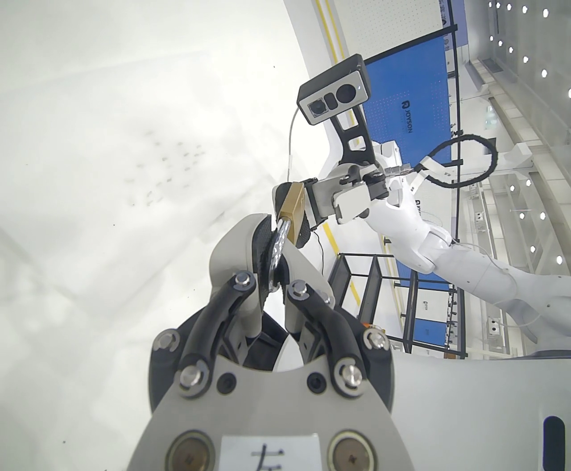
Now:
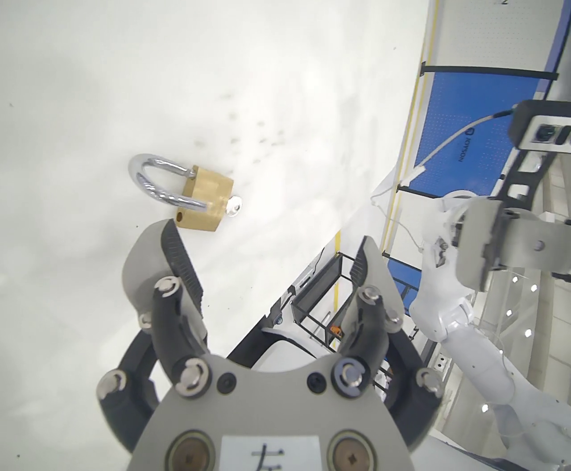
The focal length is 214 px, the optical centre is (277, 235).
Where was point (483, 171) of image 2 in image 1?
[435, 132]
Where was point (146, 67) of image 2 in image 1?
[91, 129]
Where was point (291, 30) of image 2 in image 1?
[178, 82]
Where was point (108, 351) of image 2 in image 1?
[116, 327]
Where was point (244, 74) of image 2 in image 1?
[155, 116]
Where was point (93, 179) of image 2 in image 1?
[77, 197]
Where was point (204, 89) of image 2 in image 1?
[131, 132]
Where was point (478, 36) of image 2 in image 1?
[379, 24]
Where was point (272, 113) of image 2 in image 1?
[187, 135]
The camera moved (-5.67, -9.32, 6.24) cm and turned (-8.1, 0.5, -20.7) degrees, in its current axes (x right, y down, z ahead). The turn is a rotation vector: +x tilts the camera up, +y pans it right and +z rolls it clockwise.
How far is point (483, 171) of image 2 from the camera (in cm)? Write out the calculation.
Same point in image 1: (435, 132)
Lens distortion: too large to triangulate
Depth by eye ≈ 203.7 cm
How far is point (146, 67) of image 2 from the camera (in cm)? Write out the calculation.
Same point in image 1: (91, 129)
Lens distortion: too large to triangulate
Depth by eye ≈ 11.0 cm
